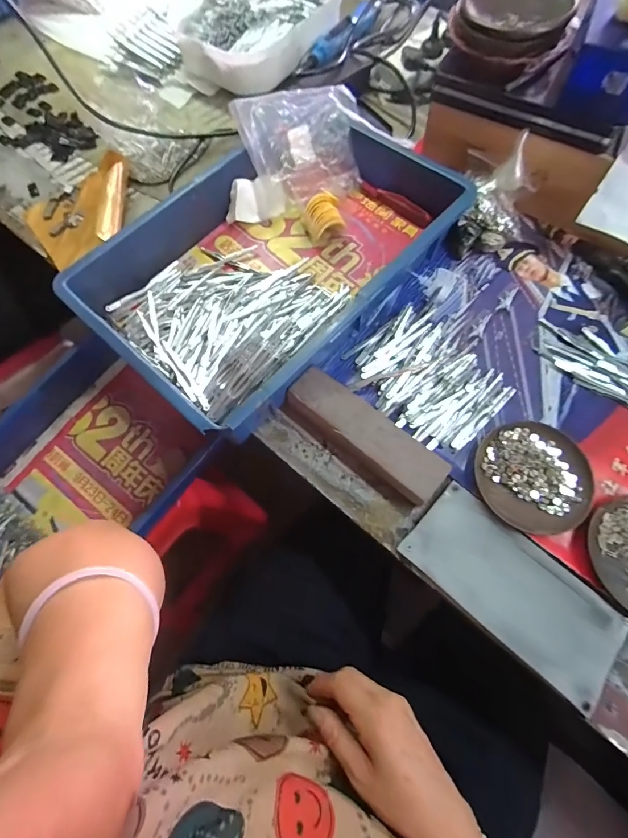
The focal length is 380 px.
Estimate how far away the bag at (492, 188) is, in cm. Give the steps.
Edges: (522, 131), (498, 253)
Actual size ≈ 15.9 cm
Size in the image = sqrt((522 - 498)^2 + (253 - 131)^2) = 124 px
Depth = focal length * actual size / size in the image = 380 * 15.9 / 124 = 48.7 cm
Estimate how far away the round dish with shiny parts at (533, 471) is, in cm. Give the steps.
Edges: (474, 478), (593, 478)
Actual size ≈ 12.3 cm
Size in the image = 593 - 474 = 119 px
Depth = focal length * actual size / size in the image = 380 * 12.3 / 119 = 39.3 cm
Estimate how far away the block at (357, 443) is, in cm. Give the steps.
Edges: (291, 385), (436, 493)
Actual size ≈ 19.3 cm
Size in the image = sqrt((436 - 291)^2 + (493 - 385)^2) = 181 px
Depth = focal length * actual size / size in the image = 380 * 19.3 / 181 = 40.5 cm
